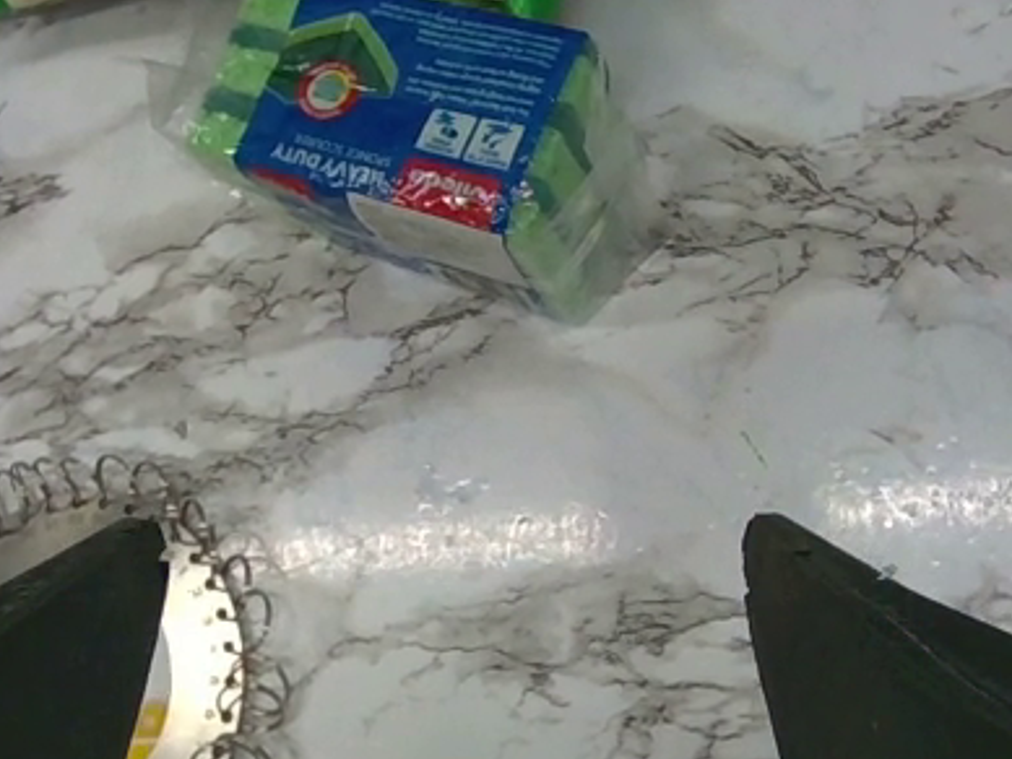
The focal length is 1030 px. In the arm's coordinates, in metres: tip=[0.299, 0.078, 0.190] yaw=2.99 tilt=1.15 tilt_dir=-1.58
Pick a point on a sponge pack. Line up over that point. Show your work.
Sponge pack: pixel (456, 141)
Spot straight below the gripper: (644, 609)
Error right in the picture ~ -0.032 m
Error up in the picture ~ 0.122 m
Picture right, in the arm's axes = (cos(yaw), sin(yaw)) = (cos(2.99), sin(2.99)) = (-0.989, 0.151)
Picture up, in the arm's axes = (-sin(yaw), cos(yaw)) = (-0.151, -0.989)
Move = error right * picture right + error up * picture up = -0.032 * (-0.989, 0.151) + 0.122 * (-0.151, -0.989) = (0.013, -0.125) m
Goal = tip + move = (0.299, 0.078) + (0.013, -0.125) = (0.312, -0.047) m
Length of the move = sqrt(0.013**2 + (-0.125)**2) = 0.126 m
Lined up before moving (within 0.02 m)? 0.126 >= 0.02, so no
